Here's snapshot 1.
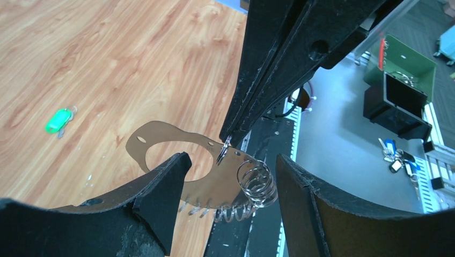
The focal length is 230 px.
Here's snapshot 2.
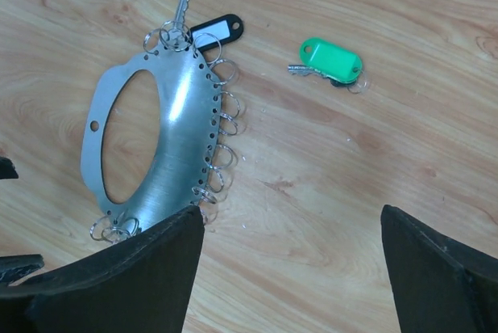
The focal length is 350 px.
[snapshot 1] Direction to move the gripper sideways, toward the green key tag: left.
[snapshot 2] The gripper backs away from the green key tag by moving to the left.
